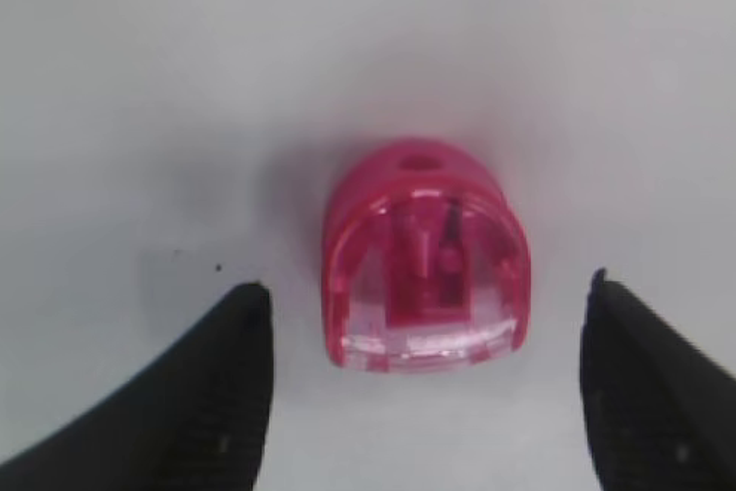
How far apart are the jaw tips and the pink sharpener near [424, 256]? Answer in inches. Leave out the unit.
0.5

